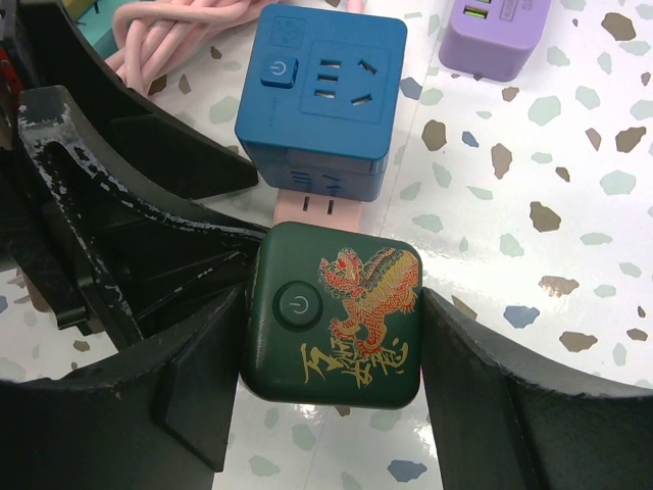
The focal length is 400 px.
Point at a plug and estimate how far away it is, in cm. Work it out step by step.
Location: (491, 40)
Edges: (448, 21), (536, 44)
Size in the image = √((536 − 448)² + (44 − 21)²) = 91 px
Actual size ≈ 4.7 cm
Distance = focal length × actual size ÷ size in the image = 400 × 4.7 ÷ 91 = 20.7 cm
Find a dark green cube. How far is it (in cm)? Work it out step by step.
Location: (334, 329)
Edges: (328, 403), (343, 231)
Size in the image = √((343 − 328)² + (403 − 231)²) = 173 px
Actual size ≈ 5.4 cm
Distance = focal length × actual size ÷ size in the image = 400 × 5.4 ÷ 173 = 12.5 cm
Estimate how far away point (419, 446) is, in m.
0.212
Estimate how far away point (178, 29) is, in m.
0.214
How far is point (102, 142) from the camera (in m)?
0.112
